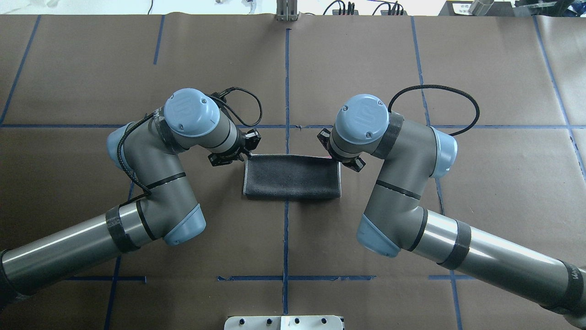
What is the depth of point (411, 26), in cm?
102.4
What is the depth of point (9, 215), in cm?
79.5
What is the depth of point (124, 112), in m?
0.905
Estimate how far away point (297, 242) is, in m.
0.786
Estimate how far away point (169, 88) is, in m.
0.937
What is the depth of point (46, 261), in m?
0.477
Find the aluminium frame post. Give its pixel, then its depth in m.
(286, 10), 0.992 m
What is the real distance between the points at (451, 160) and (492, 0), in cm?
90.1
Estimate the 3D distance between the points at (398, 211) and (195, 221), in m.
0.336
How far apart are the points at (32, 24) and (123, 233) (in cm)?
94.3
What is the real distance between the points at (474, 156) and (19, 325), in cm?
116.7
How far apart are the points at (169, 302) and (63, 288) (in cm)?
24.9
